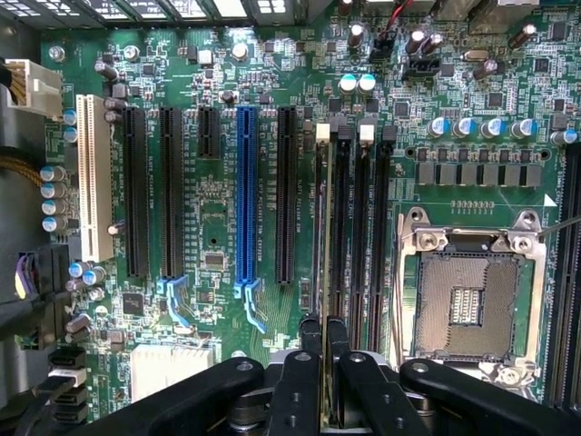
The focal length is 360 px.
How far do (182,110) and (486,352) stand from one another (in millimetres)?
206

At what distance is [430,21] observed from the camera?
0.576 ft

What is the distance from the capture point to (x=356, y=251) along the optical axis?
0.187 meters

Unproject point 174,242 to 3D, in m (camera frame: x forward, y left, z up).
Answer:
(0.192, 0.062, -0.011)

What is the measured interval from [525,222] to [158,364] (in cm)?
20.9

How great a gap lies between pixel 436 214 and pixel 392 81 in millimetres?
72

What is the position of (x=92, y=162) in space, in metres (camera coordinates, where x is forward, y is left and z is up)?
(0.181, 0.101, 0.031)

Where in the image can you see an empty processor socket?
[467, 291]

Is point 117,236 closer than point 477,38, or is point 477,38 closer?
point 477,38

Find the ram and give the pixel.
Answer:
[328, 227]

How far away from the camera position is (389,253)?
187 mm

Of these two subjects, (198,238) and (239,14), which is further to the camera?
(198,238)

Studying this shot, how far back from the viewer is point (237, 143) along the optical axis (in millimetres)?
189

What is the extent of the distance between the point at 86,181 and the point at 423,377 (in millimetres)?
177

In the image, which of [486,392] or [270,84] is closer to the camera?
[486,392]

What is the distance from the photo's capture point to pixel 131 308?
0.665ft

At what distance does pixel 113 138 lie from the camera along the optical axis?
0.192 metres

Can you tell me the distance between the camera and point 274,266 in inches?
7.64

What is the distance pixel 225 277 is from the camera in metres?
0.197
